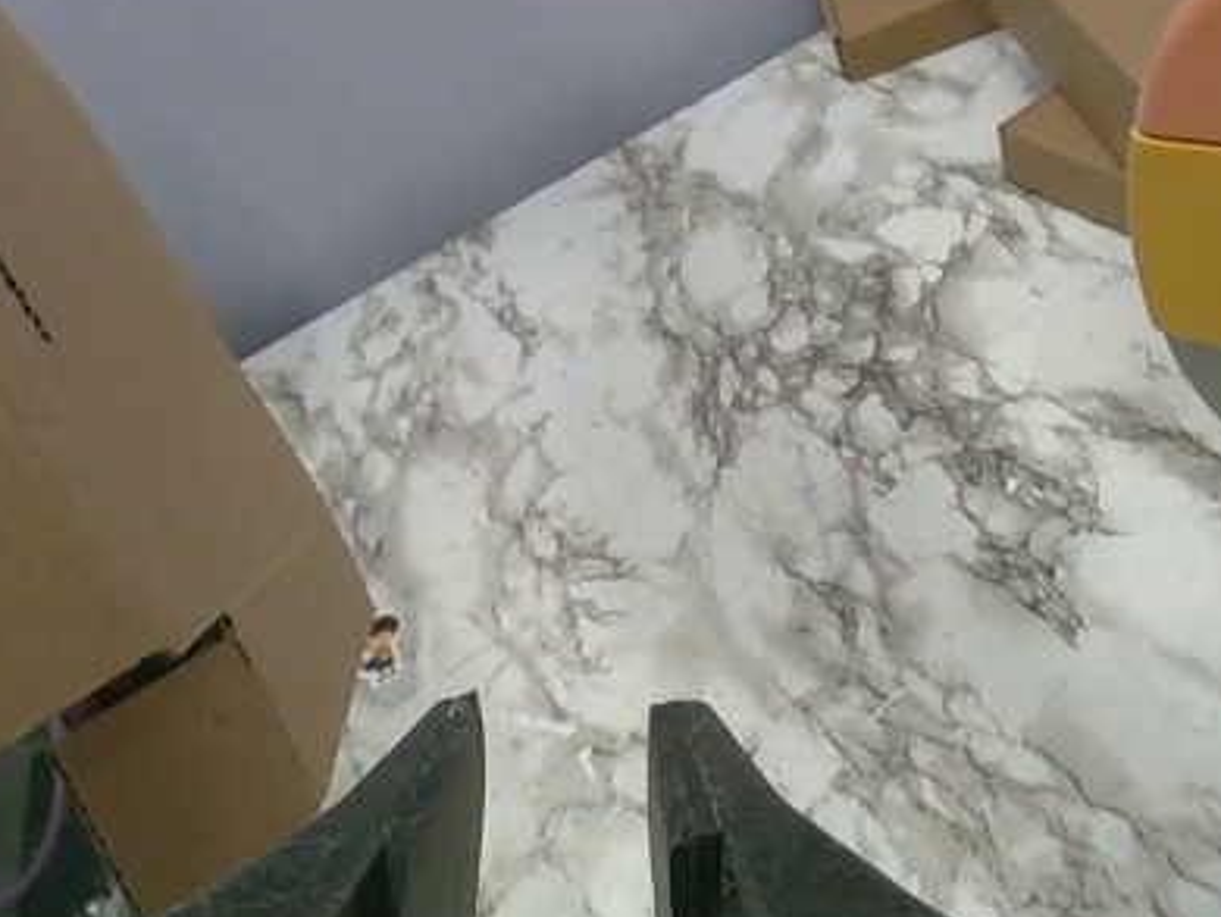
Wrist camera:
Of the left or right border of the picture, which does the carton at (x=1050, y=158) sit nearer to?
right
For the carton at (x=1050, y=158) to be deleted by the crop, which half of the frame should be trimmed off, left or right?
right
